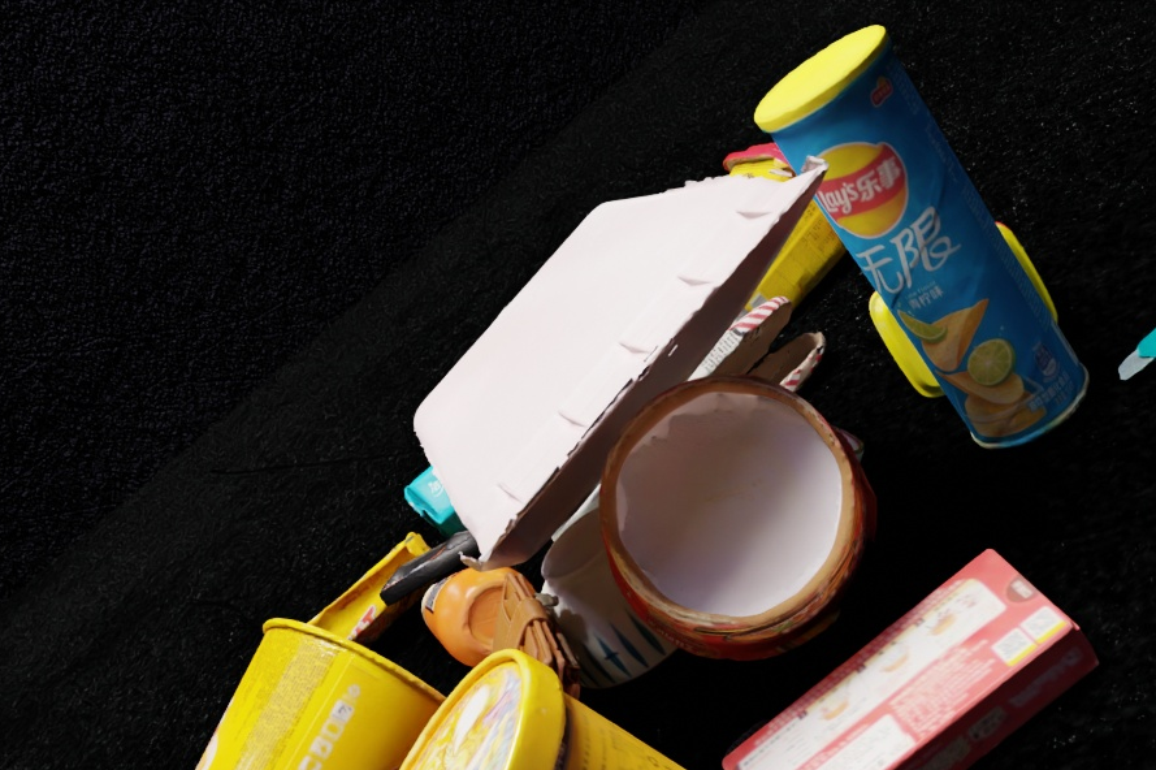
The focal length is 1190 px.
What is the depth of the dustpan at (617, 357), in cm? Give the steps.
Edge pixels: (820, 161), (478, 561)
Real span across the view: about 26.9 cm
Apparent span = sqrt((820 - 478)^2 + (561 - 161)^2) = 526 px
Depth = focal length * real span / apparent span = 1190 * 26.9 / 526 = 60.9 cm
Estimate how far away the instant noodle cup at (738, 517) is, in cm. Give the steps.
Edge pixels: (737, 376), (737, 660)
Real span across the view: about 13.1 cm
Apparent span = 660 - 376 = 284 px
Depth = focal length * real span / apparent span = 1190 * 13.1 / 284 = 54.9 cm
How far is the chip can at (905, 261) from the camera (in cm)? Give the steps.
Edge pixels: (809, 58), (1036, 439)
Real span across the view: about 21.9 cm
Apparent span = sqrt((1036 - 809)^2 + (439 - 58)^2) = 443 px
Depth = focal length * real span / apparent span = 1190 * 21.9 / 443 = 58.8 cm
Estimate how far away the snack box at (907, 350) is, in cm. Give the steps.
Edge pixels: (890, 356), (1036, 269)
Real span across the view: about 9.8 cm
Apparent span = sqrt((1036 - 890)^2 + (356 - 269)^2) = 170 px
Depth = focal length * real span / apparent span = 1190 * 9.8 / 170 = 68.6 cm
